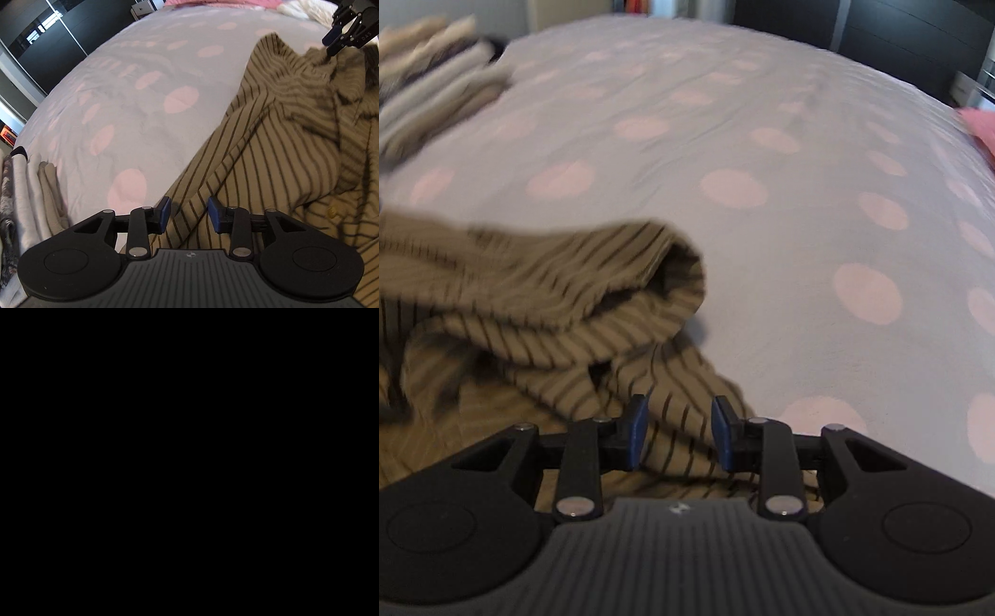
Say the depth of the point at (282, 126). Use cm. 15.7
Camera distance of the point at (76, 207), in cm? 24.6
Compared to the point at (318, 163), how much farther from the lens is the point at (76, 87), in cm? 48.2
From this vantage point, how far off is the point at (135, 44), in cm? 61.0
